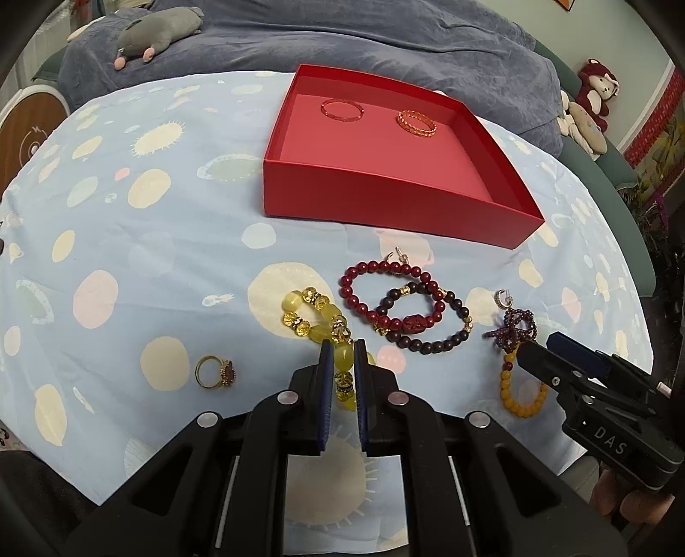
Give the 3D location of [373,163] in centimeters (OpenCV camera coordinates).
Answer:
(2.9, -11.3, 24.1)

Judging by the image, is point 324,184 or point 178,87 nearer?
point 324,184

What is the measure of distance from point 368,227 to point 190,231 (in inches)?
5.24

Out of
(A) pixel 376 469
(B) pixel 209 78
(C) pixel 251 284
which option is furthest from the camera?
(B) pixel 209 78

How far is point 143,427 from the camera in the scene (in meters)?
0.100

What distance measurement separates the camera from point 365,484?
0.373 feet

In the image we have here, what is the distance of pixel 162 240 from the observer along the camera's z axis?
15.7 cm

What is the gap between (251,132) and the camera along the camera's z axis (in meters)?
0.232

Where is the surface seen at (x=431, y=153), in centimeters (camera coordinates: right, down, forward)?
(10.6, -14.9, 27.8)

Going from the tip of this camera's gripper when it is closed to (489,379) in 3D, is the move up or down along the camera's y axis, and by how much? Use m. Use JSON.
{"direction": "down", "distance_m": 0.038}

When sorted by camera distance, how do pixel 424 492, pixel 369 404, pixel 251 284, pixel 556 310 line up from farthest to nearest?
pixel 556 310 → pixel 251 284 → pixel 369 404 → pixel 424 492

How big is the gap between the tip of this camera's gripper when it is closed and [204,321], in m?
0.083

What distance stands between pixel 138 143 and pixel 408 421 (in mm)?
343

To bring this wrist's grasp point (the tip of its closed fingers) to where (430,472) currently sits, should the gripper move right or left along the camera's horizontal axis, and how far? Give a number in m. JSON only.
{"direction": "right", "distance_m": 0.019}

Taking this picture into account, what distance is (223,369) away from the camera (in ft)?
0.411

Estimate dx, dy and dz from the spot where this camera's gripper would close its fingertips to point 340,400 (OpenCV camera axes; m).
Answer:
(-0.002, 0.032, 0.004)

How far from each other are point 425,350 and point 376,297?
47 mm

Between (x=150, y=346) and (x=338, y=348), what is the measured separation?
4.50 inches

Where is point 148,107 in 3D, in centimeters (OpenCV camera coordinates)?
(-28.0, -24.5, 23.9)

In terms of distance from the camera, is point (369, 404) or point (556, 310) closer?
point (369, 404)

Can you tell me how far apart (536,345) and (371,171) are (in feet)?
0.658

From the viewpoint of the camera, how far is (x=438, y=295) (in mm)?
174

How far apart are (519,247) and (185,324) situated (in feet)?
0.994

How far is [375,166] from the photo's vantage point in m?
0.238

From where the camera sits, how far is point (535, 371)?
0.406ft

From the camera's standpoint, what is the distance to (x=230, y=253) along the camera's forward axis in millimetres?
164

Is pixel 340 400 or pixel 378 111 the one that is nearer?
pixel 340 400
